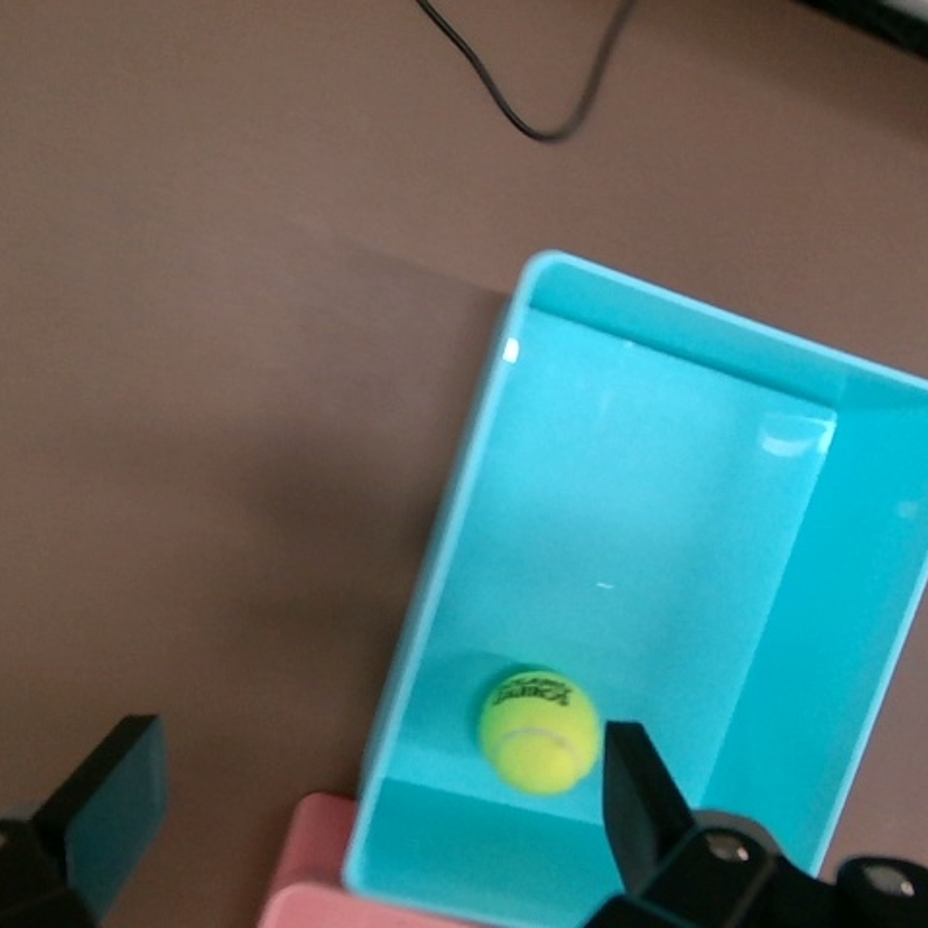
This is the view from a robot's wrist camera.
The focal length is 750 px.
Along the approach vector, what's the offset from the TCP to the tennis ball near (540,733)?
0.222 m.
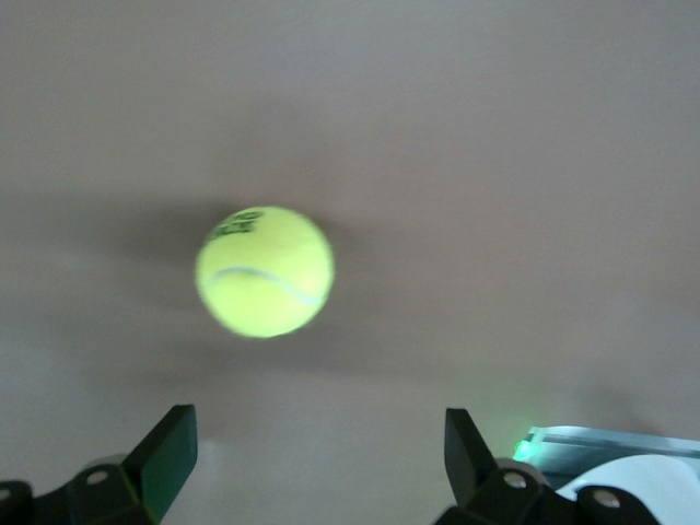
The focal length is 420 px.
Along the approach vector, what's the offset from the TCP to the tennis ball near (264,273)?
0.035 m.
